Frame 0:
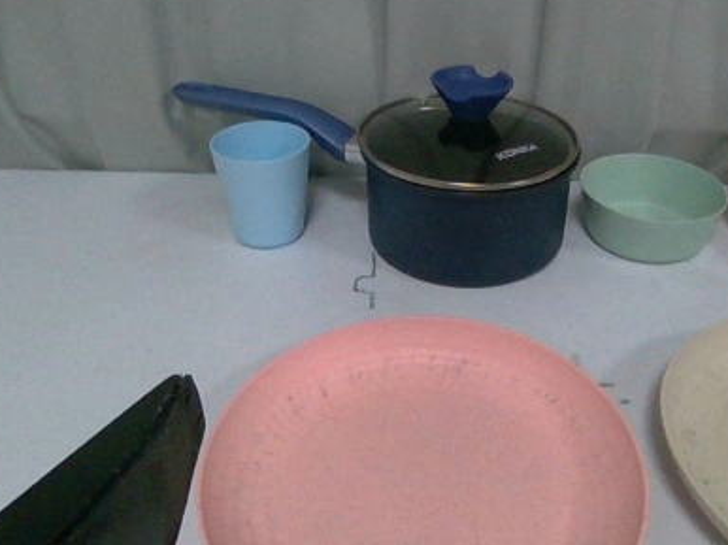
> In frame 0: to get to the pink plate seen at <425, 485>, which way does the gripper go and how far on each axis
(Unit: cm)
0.8 centimetres to the left, 25.9 centimetres down and 20.7 centimetres forward
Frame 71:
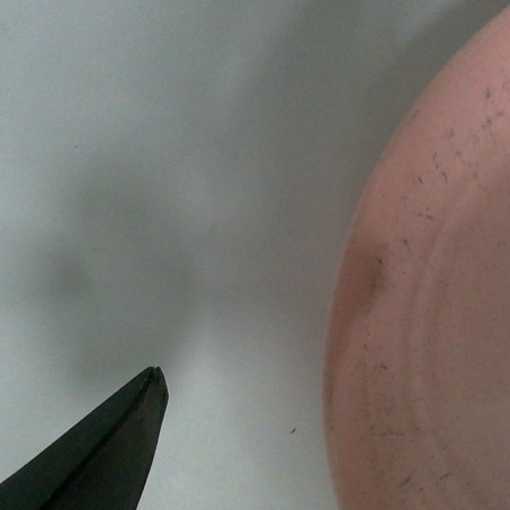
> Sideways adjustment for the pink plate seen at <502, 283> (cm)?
5.3 centimetres to the right
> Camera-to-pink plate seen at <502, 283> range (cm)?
13.5 centimetres
